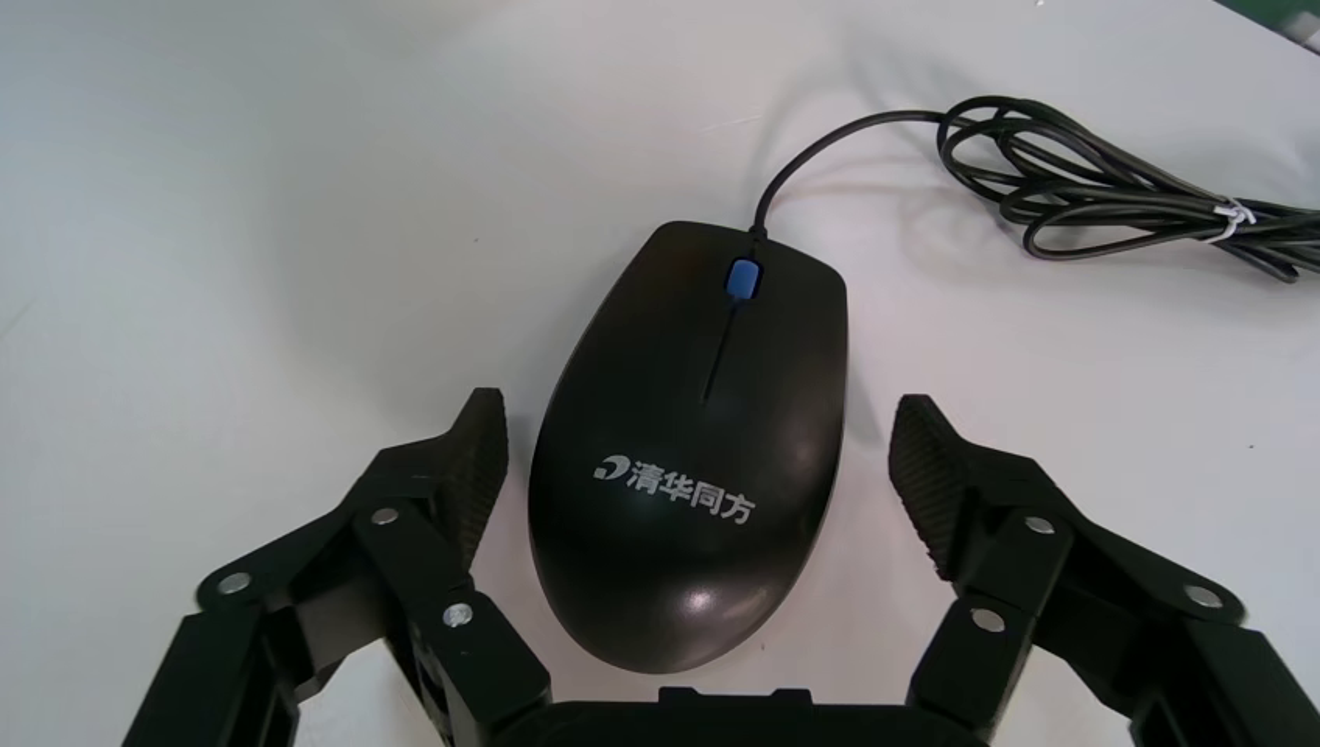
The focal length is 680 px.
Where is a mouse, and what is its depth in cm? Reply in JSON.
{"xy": [693, 514], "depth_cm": 12.6}
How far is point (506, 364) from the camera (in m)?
0.19
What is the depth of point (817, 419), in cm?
14.5
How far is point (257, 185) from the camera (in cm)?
20.4
